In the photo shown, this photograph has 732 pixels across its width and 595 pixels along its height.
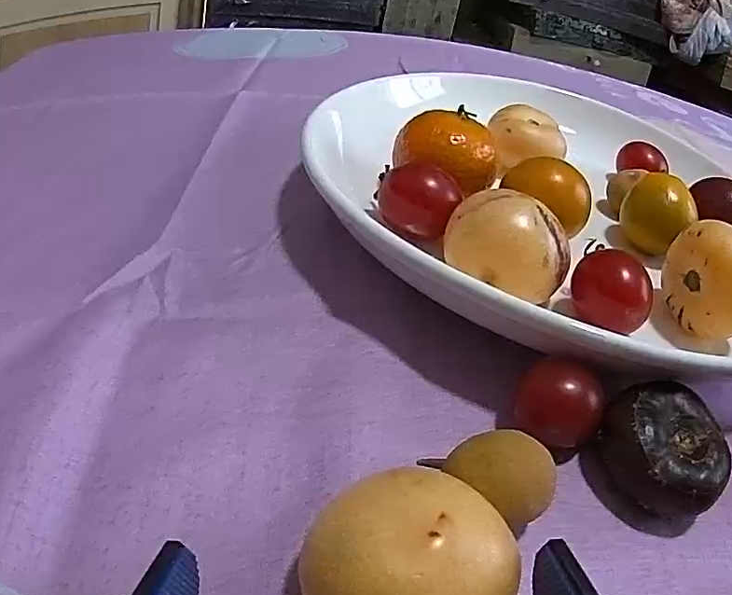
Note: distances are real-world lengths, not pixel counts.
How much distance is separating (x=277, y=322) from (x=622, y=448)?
0.120 metres

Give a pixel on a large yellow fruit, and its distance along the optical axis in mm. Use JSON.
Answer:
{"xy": [409, 574], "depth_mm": 94}

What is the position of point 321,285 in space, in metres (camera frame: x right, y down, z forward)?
(-0.017, -0.005, 0.217)

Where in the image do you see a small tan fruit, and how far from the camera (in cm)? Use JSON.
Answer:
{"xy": [502, 476], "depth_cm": 12.9}

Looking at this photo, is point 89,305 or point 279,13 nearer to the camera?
point 89,305

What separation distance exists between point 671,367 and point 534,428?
46 mm

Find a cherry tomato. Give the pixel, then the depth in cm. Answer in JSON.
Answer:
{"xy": [559, 400], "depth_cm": 15.4}

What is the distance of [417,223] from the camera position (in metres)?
0.215

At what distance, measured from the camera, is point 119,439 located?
152 mm

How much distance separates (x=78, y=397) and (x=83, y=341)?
2.6cm

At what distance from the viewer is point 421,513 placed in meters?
0.102

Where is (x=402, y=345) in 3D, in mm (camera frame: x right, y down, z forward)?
(12, 16, 195)

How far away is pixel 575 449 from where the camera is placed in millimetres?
165

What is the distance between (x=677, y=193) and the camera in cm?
23.3

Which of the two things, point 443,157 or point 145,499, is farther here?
point 443,157

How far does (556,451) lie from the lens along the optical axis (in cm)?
16.4

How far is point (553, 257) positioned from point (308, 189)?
0.134 metres

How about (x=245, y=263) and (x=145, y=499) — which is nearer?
(x=145, y=499)

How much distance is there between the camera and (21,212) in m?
0.249

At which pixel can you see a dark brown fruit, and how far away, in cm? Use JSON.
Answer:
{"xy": [667, 447], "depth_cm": 14.3}

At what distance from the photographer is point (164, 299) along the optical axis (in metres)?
0.202
